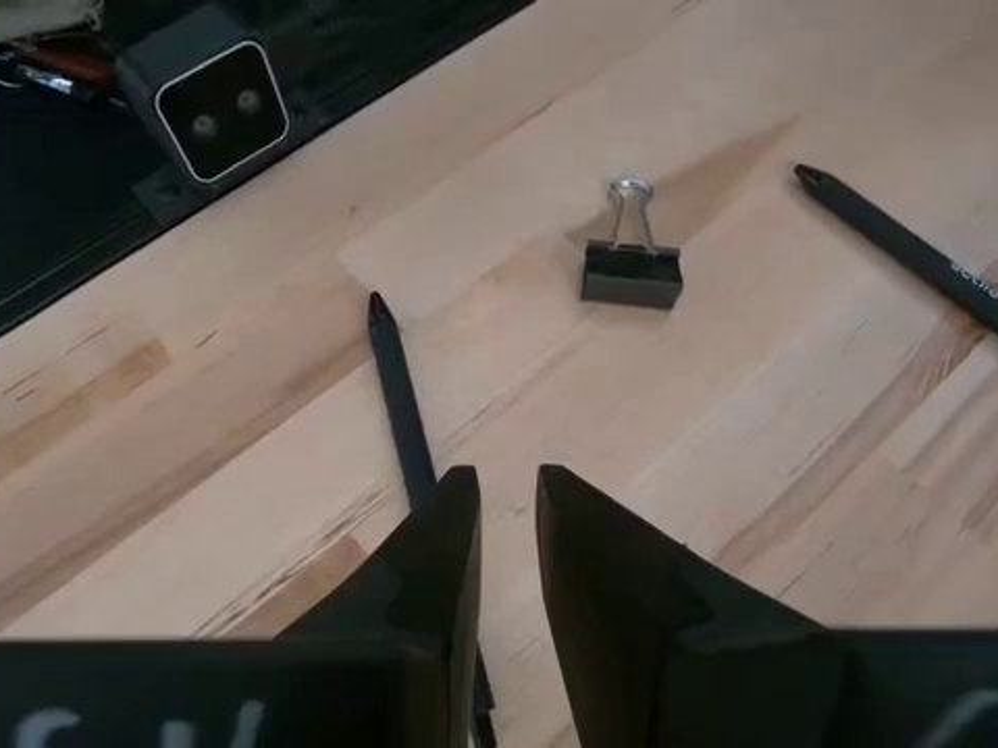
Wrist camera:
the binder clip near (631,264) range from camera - 232 mm
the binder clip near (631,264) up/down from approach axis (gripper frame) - up by 9 mm
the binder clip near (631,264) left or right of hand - right
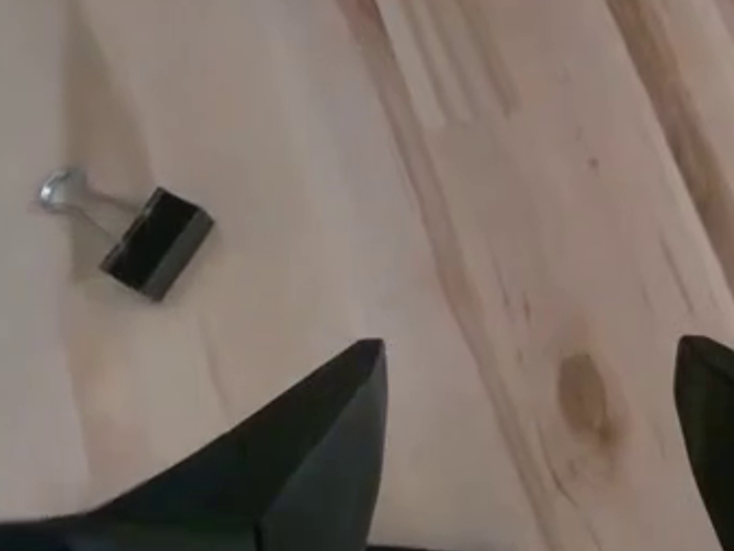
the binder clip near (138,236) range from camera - 223 mm
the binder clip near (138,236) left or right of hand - left
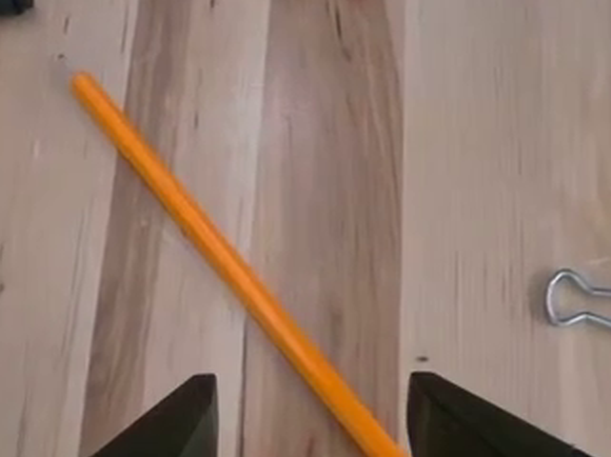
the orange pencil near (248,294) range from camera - 173 mm
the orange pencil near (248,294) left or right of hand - left
